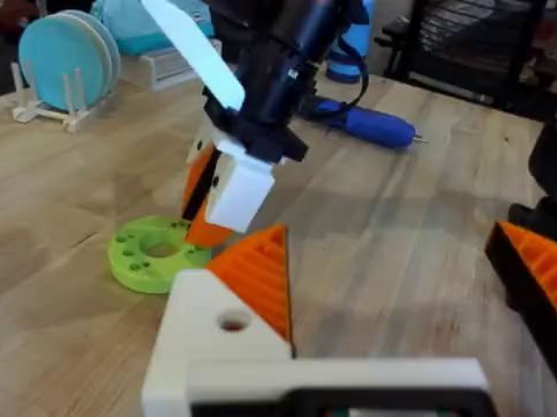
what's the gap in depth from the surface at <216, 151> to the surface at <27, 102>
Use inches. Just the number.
9.2
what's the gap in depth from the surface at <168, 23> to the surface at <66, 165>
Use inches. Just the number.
9.0
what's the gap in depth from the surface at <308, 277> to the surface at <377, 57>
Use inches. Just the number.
63.4
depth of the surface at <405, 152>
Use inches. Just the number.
25.9
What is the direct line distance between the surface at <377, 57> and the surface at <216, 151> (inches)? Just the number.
73.4
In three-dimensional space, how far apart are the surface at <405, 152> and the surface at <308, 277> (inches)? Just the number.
13.5
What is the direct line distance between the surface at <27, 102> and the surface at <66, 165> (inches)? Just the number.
6.4
